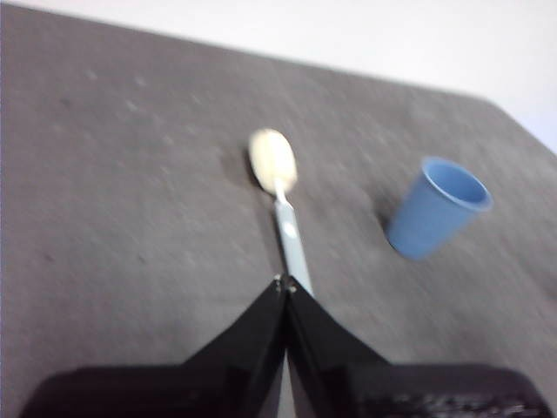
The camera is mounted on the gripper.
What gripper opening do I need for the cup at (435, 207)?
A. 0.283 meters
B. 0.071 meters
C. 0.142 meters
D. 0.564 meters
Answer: B
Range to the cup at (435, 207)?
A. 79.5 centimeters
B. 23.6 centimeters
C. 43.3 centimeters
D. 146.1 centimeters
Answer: C
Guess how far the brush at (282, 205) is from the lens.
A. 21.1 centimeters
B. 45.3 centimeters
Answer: B
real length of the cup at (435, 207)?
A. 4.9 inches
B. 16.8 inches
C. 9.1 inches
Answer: A
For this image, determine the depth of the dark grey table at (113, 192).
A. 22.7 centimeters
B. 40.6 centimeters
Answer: B
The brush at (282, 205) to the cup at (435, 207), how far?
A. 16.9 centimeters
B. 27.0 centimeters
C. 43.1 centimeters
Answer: A
